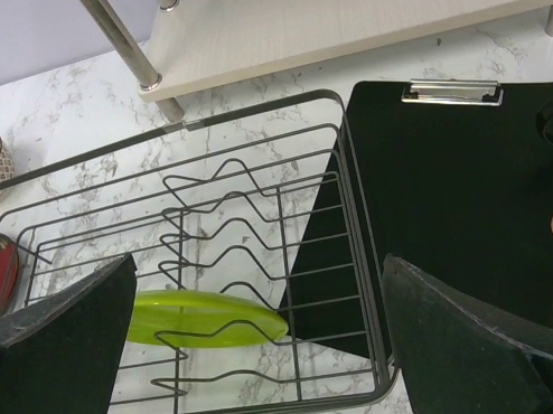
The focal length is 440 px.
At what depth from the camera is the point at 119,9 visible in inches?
26.43

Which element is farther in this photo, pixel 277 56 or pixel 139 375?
pixel 277 56

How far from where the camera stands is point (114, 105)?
65.0cm

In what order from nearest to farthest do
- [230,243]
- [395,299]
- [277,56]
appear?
[395,299] → [230,243] → [277,56]

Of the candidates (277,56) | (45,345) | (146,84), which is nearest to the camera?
(45,345)

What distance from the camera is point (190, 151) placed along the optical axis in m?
0.549

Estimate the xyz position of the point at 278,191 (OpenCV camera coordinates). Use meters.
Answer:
(0.001, -0.016, 0.474)

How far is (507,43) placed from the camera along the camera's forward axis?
488 mm

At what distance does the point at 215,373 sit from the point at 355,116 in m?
0.309

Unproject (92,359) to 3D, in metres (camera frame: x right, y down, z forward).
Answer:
(-0.048, 0.039, 0.111)

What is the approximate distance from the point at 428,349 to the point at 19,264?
0.537 metres

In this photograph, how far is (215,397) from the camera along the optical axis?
0.382 meters

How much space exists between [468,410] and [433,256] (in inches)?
12.42

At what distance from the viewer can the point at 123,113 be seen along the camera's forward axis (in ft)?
2.071

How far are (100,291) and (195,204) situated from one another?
38.6 cm

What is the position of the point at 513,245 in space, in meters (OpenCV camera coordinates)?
(0.200, 0.033, 0.373)

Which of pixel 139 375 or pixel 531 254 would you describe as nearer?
pixel 531 254

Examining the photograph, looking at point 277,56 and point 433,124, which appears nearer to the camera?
point 433,124

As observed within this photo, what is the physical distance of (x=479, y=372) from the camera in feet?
0.278

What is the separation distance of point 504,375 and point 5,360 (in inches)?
3.41

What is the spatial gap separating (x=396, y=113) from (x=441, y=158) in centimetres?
7.7

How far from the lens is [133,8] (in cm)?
67.1

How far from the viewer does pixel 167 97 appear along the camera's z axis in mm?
556
